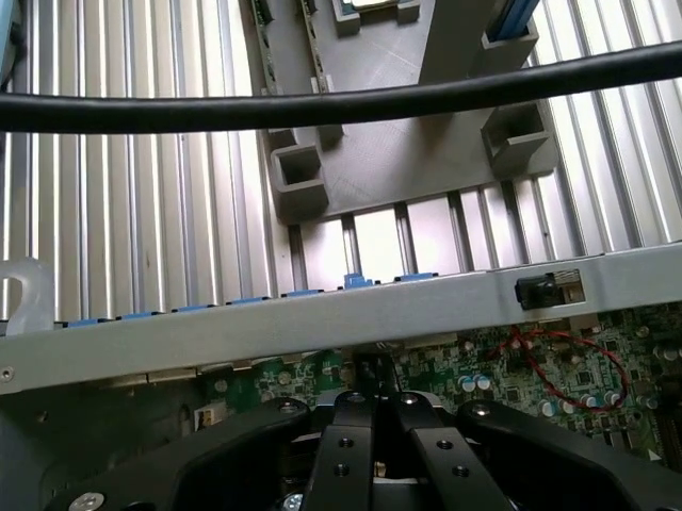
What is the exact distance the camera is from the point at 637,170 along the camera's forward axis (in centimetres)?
30.3

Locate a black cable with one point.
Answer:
(320,101)

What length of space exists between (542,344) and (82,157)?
0.36 m

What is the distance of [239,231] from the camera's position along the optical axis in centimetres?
31.0

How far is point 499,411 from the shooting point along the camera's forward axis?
10.8 centimetres

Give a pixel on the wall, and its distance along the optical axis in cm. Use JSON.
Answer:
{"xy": [320, 318], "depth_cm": 12.3}

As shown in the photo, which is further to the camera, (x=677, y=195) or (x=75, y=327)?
(x=677, y=195)

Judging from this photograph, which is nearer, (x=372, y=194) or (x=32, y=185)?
(x=372, y=194)

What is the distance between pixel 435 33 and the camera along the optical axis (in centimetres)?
23.3

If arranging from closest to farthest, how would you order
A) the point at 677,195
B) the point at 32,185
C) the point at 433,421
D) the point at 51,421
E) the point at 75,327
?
the point at 433,421
the point at 75,327
the point at 51,421
the point at 677,195
the point at 32,185

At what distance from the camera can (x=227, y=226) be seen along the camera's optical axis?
0.31 m

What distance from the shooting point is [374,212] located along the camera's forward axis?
307 mm

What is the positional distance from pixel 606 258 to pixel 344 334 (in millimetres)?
81

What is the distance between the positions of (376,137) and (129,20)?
0.23 meters

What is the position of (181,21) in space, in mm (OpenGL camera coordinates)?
(-132, 198, -345)

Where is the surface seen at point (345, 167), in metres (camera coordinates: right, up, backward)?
(0.004, 0.068, -0.309)

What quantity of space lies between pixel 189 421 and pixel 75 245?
0.537ft

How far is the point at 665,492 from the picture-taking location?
72 millimetres

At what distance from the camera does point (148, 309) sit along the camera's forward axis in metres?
0.30
